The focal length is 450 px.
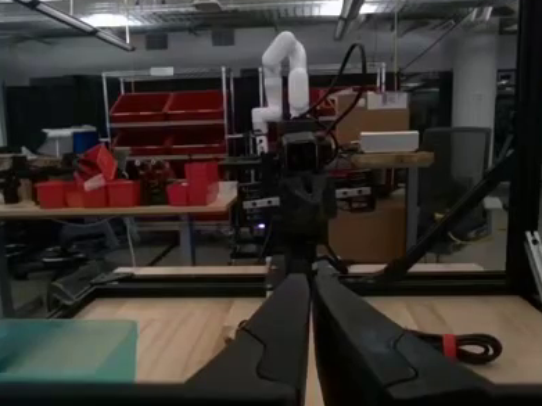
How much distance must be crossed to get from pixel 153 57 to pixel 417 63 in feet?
9.474

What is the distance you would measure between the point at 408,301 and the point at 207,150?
349.2 centimetres

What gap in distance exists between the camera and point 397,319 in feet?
2.168

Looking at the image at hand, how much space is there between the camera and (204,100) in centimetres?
426.6

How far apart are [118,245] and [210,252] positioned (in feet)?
2.701

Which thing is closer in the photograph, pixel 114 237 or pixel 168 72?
pixel 114 237

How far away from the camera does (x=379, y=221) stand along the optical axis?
264.5 centimetres

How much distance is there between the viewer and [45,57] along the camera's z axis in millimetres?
5045

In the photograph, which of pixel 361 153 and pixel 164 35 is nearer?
pixel 361 153

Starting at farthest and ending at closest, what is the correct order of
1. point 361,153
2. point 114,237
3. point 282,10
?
point 282,10
point 114,237
point 361,153

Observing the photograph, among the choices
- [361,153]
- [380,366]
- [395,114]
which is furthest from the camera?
[395,114]

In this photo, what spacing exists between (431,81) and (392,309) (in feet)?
15.417

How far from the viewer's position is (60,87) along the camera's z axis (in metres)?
4.959

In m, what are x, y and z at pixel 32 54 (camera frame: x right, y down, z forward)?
(-2.642, -1.641, 5.048)

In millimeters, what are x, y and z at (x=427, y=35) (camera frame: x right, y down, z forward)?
(1691, -1804, 4880)

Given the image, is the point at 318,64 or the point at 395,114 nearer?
the point at 395,114

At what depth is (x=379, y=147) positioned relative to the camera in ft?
8.045

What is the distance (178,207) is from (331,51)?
332.0 centimetres

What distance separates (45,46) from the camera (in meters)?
5.042

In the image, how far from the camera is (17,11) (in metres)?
4.668

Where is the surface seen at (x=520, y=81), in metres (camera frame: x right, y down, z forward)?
(0.396, -0.193, 0.710)

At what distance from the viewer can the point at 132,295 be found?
2.633 feet

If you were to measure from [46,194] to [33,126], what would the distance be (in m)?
2.807
